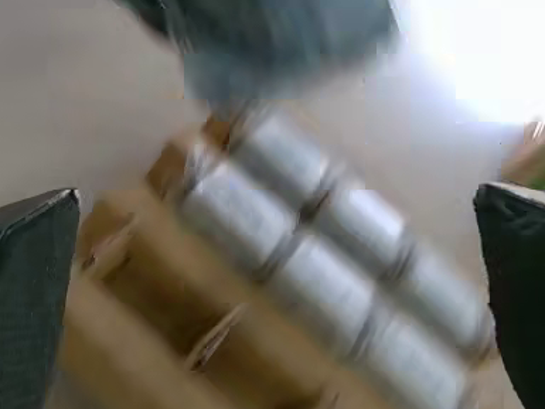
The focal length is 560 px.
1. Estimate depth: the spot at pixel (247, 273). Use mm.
~214 millimetres
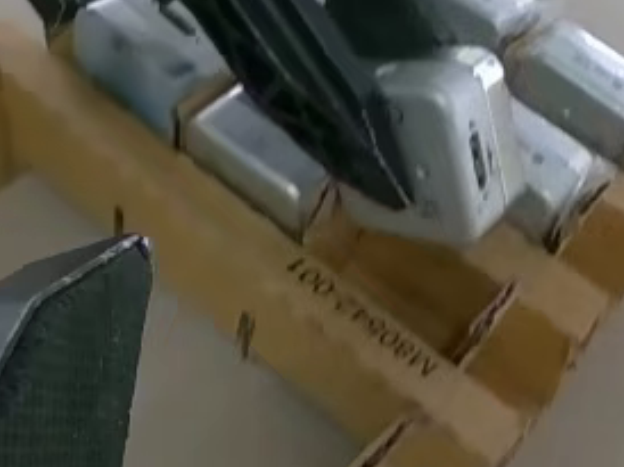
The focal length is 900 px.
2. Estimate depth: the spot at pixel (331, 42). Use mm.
~193 millimetres
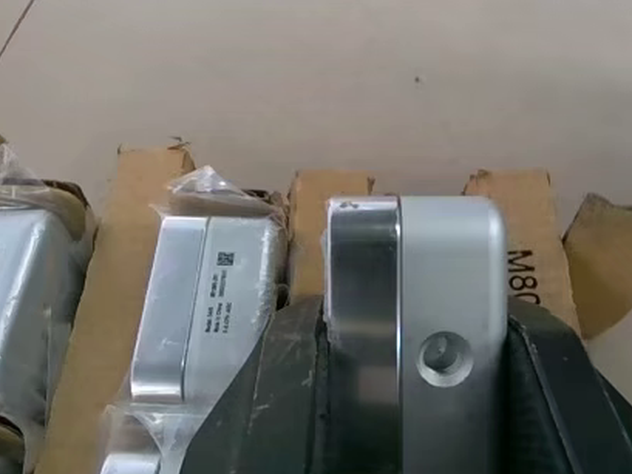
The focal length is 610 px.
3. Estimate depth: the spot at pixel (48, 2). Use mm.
~247 millimetres
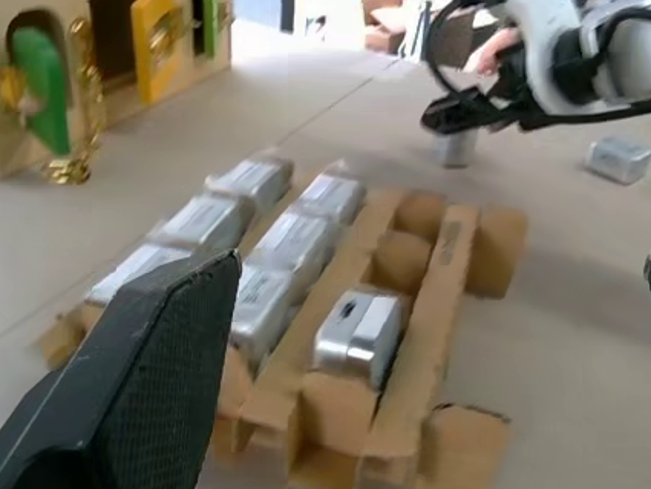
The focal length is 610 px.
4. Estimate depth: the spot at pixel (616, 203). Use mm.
~431 millimetres
